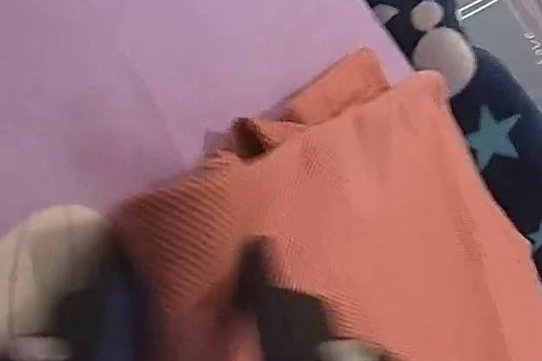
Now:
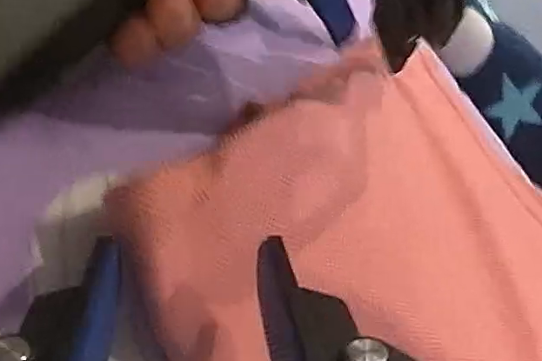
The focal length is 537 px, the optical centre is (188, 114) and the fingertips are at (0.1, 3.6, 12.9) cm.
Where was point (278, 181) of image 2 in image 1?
[270, 200]
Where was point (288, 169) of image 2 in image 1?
[280, 187]
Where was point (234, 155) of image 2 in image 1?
[228, 172]
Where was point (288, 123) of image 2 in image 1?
[280, 138]
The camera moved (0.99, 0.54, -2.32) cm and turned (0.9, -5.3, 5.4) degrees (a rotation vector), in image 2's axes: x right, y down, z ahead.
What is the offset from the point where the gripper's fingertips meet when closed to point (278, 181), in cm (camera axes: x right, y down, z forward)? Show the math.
Match in image 1: (270, 200)
Lens distortion: small
Without the rotation = (270, 200) rotated by (-0.9, 5.3, -5.4) degrees = (330, 200)
Shift in x = 330 - 278 = 52 px
Pixels from centre = 330 - 188 = 142 px
Depth = (focal length * move right - pixels from centre * move ahead) / shift = (537 * 0.99 - 142 * (-2.32)) / 52 = (531.63 - (-329.44)) / 52 = 861.07 / 52 = 16.6 cm
Right of the camera = (x - centre x) * depth / focal length = (278 - 188) * 16.6 / 537 = 2.8 cm
Down from the camera = (y - centre y) * depth / focal length = (181 - 114) * 16.6 / 537 = 2.1 cm
From the fingertips = (right, down, depth) - fingertips = (2.8, 2.1, 16.6) - (0.1, 3.6, 12.9) = (2.7, -1.5, 3.7) cm
Between the fingers? no
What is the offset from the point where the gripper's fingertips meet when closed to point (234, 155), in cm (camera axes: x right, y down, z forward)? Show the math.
Match in image 1: (228, 172)
Lens distortion: small
Without the rotation = (228, 172) rotated by (-0.9, 5.3, -5.4) degrees = (284, 175)
Shift in x = 284 - 234 = 50 px
Pixels from centre = 284 - 188 = 96 px
Depth = (focal length * move right - pixels from centre * move ahead) / shift = (537 * 0.99 - 96 * (-2.32)) / 50 = (531.63 - (-222.72)) / 50 = 754.35 / 50 = 15.1 cm
Right of the camera = (x - centre x) * depth / focal length = (234 - 188) * 15.1 / 537 = 1.3 cm
Down from the camera = (y - centre y) * depth / focal length = (155 - 114) * 15.1 / 537 = 1.2 cm
From the fingertips = (right, down, depth) - fingertips = (1.3, 1.2, 15.1) - (0.1, 3.6, 12.9) = (1.2, -2.4, 2.2) cm
Between the fingers? no
